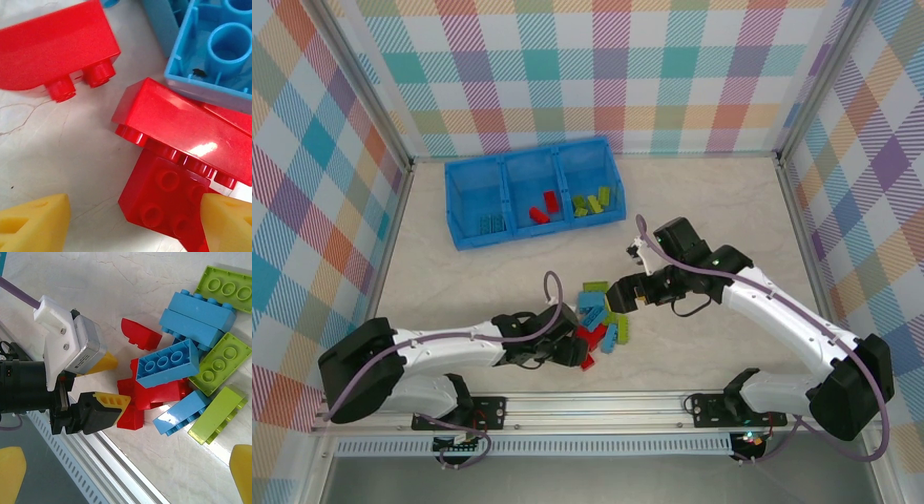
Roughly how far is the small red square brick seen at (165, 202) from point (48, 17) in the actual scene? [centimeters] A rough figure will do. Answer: 8
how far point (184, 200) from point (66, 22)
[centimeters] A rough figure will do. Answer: 8
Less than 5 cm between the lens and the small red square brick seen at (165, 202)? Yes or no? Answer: No
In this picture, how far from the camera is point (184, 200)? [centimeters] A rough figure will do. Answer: 9
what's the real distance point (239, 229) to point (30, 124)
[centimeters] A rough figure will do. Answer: 9
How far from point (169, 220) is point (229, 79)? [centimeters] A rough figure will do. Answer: 6
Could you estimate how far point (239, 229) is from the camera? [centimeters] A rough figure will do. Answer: 6
